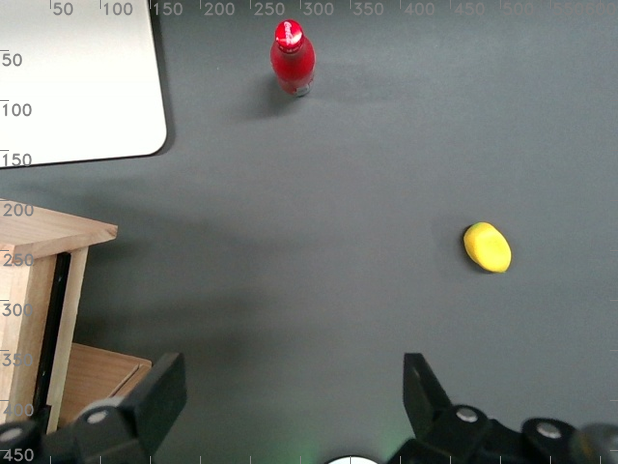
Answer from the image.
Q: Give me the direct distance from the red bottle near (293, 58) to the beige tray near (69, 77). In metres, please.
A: 0.360
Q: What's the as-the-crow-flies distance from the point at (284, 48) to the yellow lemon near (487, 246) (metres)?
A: 0.408
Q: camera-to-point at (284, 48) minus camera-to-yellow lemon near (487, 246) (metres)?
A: -0.191
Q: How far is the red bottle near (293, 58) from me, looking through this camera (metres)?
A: 0.399
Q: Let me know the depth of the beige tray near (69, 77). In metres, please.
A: 0.534
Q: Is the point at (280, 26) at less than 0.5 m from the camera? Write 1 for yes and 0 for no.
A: 1
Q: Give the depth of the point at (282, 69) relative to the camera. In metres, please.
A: 0.425
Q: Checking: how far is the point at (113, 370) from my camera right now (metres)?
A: 0.572
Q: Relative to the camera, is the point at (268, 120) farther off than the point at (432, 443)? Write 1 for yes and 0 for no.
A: 1
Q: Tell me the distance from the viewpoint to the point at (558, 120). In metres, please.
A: 0.566
